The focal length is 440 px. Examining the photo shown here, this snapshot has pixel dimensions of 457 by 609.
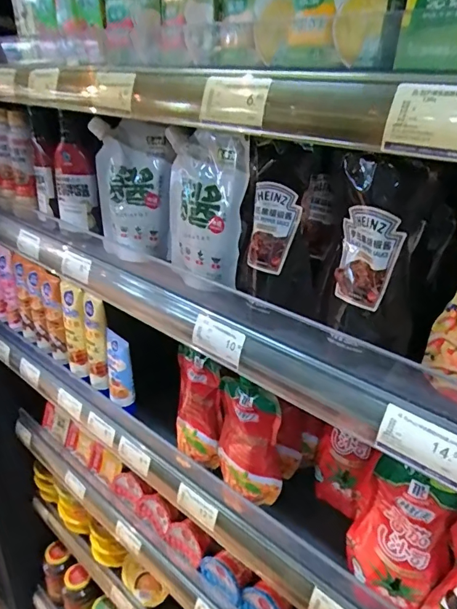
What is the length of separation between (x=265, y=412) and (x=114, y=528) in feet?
1.681

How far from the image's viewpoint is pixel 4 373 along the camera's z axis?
0.966 metres

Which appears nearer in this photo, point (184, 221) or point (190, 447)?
point (184, 221)

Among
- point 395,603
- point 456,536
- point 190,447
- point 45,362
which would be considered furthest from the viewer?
point 45,362

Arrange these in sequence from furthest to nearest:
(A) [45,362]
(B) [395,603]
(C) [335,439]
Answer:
1. (A) [45,362]
2. (C) [335,439]
3. (B) [395,603]

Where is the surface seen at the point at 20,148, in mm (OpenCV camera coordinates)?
(-327, -245, 692)

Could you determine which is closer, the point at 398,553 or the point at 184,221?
the point at 398,553

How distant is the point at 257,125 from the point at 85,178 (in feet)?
1.157

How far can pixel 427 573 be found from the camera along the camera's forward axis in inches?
15.51

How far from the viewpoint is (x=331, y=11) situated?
0.305 m

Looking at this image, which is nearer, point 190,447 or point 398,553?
point 398,553

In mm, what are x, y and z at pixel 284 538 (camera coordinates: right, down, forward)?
(65, 271, 511)

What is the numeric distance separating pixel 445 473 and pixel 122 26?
52.0 centimetres

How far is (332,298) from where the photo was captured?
0.396 m

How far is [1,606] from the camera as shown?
1367mm

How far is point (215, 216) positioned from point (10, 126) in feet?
1.464

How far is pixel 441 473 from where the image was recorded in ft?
1.066

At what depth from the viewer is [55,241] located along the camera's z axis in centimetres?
67.7

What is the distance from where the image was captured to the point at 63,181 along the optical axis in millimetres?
621

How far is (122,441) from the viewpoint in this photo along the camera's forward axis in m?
0.656

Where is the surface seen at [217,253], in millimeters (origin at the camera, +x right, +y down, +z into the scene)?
(-12, -56, 489)

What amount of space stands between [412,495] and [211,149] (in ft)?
1.277

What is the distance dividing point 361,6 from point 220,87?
0.121m
